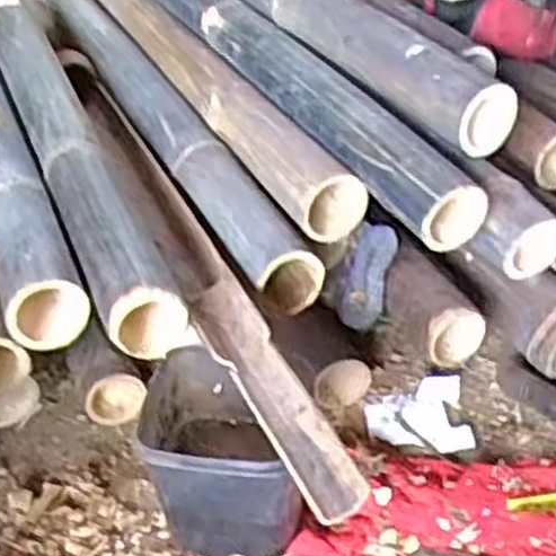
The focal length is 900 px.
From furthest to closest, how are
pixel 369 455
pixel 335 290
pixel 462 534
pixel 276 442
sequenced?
1. pixel 335 290
2. pixel 369 455
3. pixel 462 534
4. pixel 276 442

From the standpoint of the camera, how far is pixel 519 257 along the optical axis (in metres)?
0.68

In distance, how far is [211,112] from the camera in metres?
0.85

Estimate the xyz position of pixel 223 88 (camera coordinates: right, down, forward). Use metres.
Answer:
(-0.049, -0.172, 0.850)

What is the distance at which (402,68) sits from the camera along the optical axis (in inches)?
29.11

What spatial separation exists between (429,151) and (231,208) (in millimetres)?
165

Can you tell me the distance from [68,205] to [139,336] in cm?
14.7

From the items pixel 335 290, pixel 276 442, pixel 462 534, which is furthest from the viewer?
pixel 335 290

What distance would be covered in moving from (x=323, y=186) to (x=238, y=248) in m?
0.08

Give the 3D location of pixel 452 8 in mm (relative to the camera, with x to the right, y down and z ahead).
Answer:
(164, -250, 871)

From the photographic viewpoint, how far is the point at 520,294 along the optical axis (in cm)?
76.4

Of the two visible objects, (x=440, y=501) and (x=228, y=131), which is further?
(x=228, y=131)

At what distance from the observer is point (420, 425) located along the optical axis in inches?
28.71

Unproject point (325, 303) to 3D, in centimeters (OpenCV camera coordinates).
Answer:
(4.2, 2.4, 80.3)

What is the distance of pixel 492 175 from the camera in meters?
0.70

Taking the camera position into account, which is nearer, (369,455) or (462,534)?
(462,534)

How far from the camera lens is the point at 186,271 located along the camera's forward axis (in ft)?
2.31

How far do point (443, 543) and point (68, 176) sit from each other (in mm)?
402

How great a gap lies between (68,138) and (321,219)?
0.22m

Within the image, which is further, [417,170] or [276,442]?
[417,170]

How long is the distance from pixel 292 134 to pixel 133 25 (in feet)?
1.16

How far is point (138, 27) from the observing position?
1.01 meters

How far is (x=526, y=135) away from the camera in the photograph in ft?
2.61
